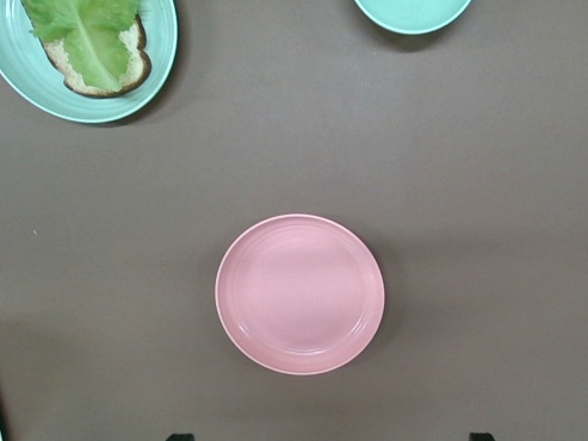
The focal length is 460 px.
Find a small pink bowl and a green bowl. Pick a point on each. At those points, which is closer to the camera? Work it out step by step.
Small pink bowl: pixel (299, 281), depth ~ 55.5 cm
Green bowl: pixel (408, 6), depth ~ 47.3 cm
Depths: 47.3 < 55.5
Closer to the camera: green bowl
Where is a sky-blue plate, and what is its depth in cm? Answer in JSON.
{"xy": [16, 51], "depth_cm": 47.9}
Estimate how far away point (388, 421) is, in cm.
60.7
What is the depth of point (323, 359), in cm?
56.9
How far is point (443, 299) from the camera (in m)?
0.567
